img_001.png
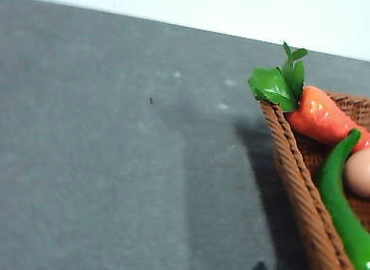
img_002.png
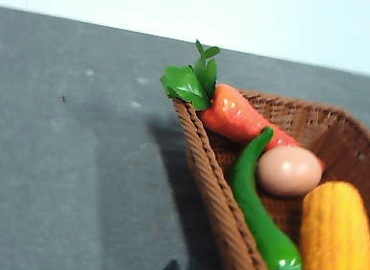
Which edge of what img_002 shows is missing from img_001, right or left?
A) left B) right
B)
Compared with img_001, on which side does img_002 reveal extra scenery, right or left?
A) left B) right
B)
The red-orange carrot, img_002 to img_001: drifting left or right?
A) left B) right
B)
